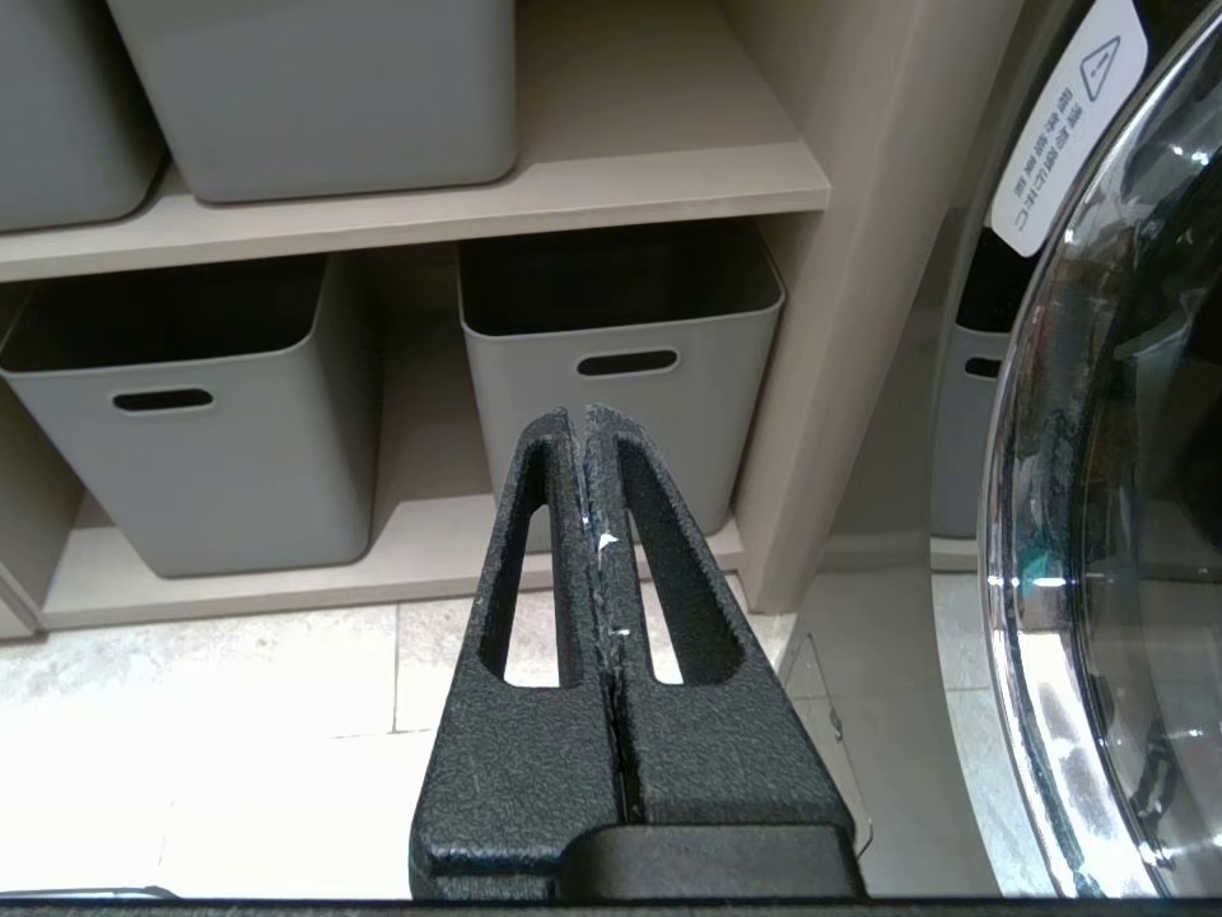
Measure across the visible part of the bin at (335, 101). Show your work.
Real span ≈ 22.3 cm
Edge pixels: (152, 101), (513, 101)
Span in the image = 513 − 152 = 361 px
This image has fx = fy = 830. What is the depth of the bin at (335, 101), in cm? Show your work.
Depth = focal length × real span / span in the image = 830 × 22.3 / 361 = 51.3 cm
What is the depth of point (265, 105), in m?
0.511
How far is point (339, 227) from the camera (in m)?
0.550
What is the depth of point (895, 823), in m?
0.519
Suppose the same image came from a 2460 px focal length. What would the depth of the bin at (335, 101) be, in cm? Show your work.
Depth = focal length × real span / span in the image = 2460 × 22.3 / 361 = 152.0 cm
